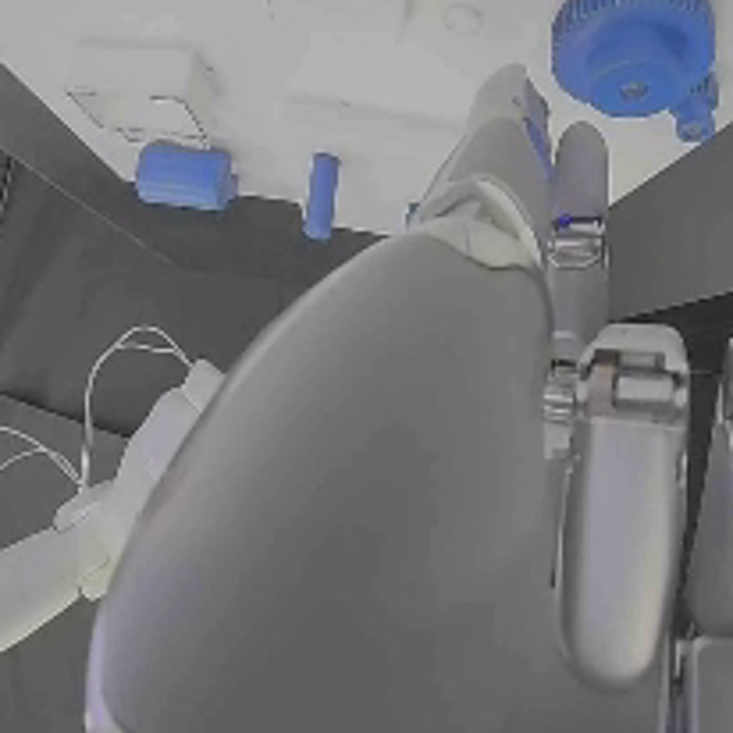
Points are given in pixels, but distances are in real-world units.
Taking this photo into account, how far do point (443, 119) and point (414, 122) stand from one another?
1.5cm

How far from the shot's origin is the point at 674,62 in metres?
0.127

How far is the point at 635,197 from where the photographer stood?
10.95 inches

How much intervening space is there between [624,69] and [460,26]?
6.5cm

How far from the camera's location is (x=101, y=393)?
1.282 meters

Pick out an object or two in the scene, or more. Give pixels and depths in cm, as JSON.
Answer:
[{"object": "toothed disc", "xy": [631, 44], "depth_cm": 12.8}]

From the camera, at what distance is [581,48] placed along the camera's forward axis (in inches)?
5.62

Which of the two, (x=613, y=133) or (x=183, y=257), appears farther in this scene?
(x=183, y=257)

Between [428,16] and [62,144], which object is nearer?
[428,16]

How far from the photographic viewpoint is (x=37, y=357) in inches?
49.12

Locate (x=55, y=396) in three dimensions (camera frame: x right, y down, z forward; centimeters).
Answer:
(-89.9, 9.3, 124.8)

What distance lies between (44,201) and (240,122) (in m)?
1.346

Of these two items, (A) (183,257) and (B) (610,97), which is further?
(A) (183,257)

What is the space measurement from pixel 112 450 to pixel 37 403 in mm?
280

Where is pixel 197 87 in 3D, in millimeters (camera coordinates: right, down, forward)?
(-84, -105, 208)

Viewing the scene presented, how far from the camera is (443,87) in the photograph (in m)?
0.204

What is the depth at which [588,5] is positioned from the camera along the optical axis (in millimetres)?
129

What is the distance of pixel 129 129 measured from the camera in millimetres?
242
